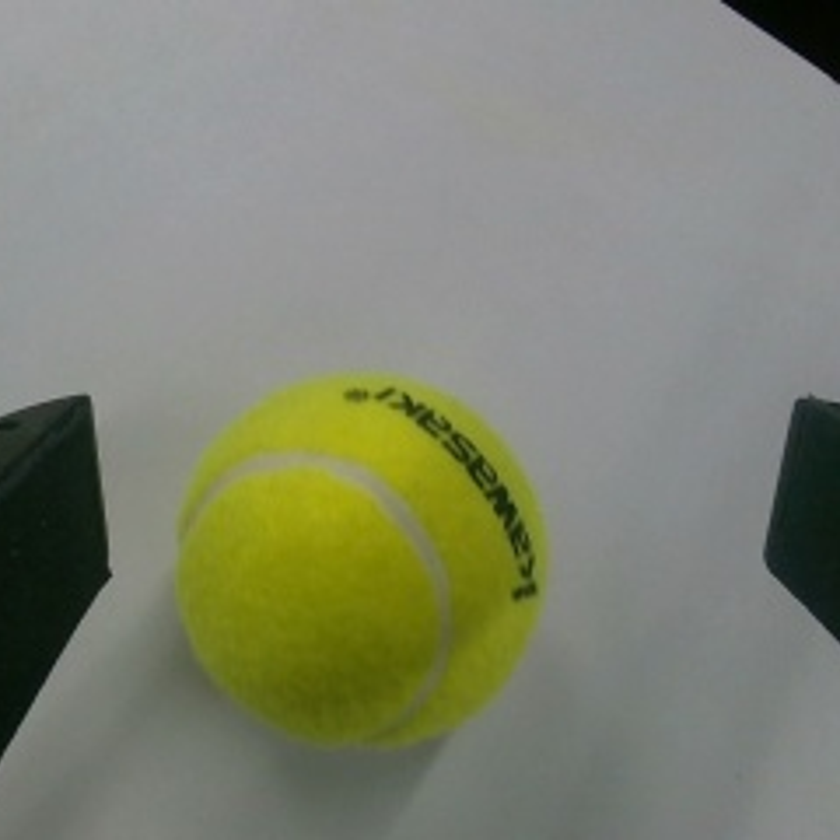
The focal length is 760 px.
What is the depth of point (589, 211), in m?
0.241
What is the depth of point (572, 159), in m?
0.248
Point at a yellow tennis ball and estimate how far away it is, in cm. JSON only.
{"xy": [365, 561], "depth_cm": 11.0}
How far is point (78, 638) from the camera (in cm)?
15.4
